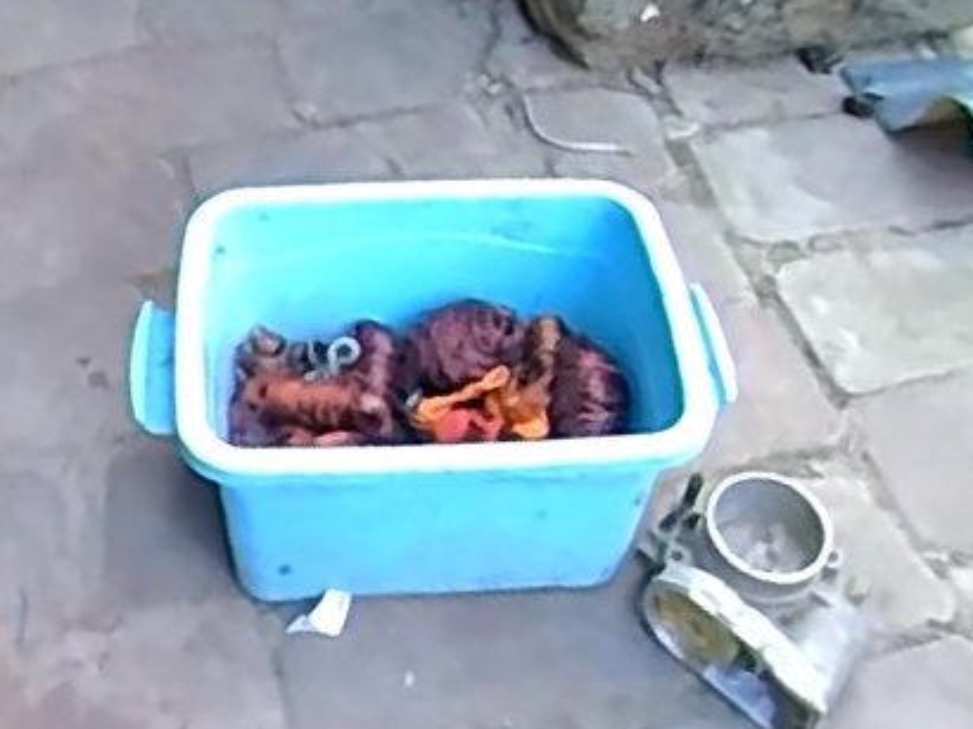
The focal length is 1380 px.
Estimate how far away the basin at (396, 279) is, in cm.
76.2
